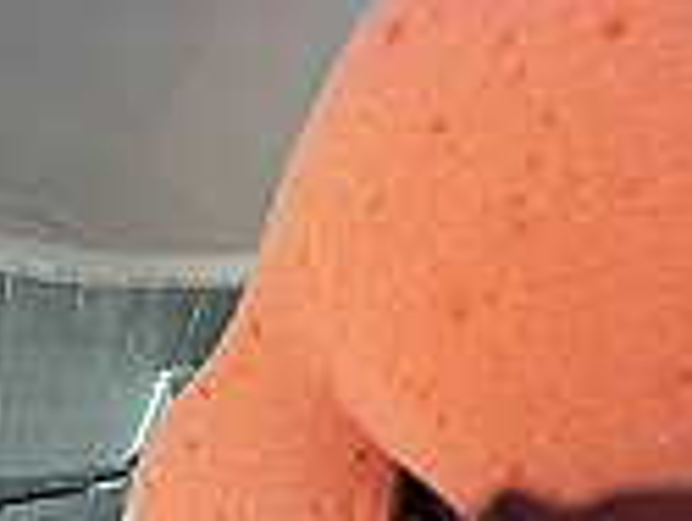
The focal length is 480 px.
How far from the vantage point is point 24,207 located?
23.3 centimetres

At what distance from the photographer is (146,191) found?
250 mm

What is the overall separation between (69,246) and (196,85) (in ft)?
0.323

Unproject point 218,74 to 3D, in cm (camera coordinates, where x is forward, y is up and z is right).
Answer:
(22.8, 8.7, -5.9)

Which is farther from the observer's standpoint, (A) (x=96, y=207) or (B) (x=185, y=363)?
(B) (x=185, y=363)

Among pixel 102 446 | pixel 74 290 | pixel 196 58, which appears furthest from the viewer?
pixel 102 446

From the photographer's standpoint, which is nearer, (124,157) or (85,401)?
(124,157)

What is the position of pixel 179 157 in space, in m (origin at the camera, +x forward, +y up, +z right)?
(0.246, 0.052, -0.083)

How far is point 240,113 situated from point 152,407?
738 millimetres

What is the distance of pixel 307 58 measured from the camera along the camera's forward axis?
23.5 cm

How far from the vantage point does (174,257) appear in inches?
10.45

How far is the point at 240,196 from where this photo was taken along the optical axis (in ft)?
0.884

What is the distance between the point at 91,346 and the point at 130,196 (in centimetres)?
53.6

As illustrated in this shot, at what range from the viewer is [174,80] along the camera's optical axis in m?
0.224

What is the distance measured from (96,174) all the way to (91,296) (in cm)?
45.3

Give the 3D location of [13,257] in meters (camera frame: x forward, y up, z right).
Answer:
(0.219, 0.001, -0.149)

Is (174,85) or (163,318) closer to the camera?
(174,85)

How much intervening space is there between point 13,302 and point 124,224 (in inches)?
18.07

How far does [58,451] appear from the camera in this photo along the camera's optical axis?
83.0 cm

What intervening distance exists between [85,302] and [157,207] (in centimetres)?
45.6

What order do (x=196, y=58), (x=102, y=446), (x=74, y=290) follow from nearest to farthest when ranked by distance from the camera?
1. (x=196, y=58)
2. (x=74, y=290)
3. (x=102, y=446)

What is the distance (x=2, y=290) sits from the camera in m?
0.587

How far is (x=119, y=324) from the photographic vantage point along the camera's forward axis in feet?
2.244
